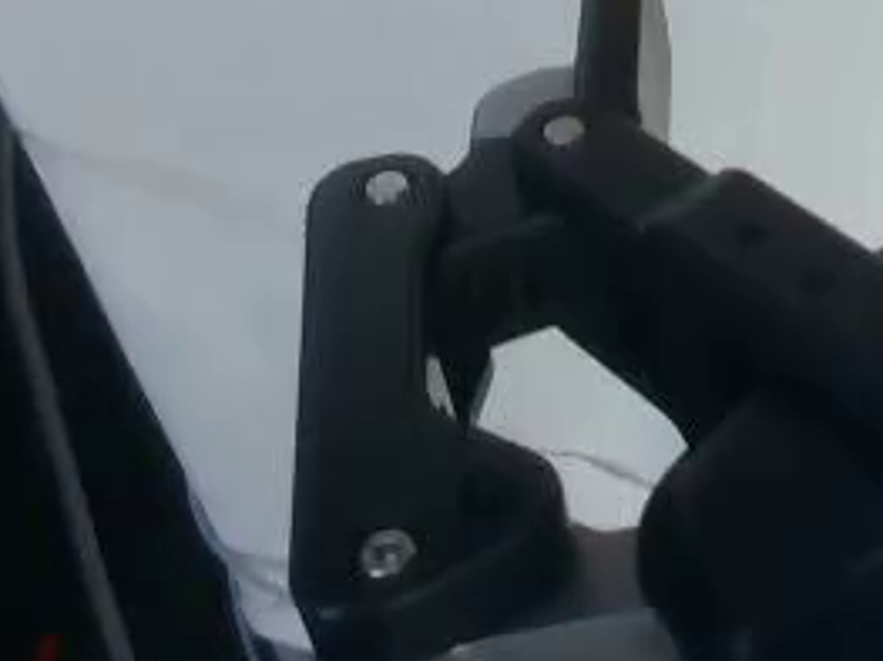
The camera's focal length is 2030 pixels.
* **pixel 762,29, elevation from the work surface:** 0 mm
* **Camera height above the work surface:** 522 mm
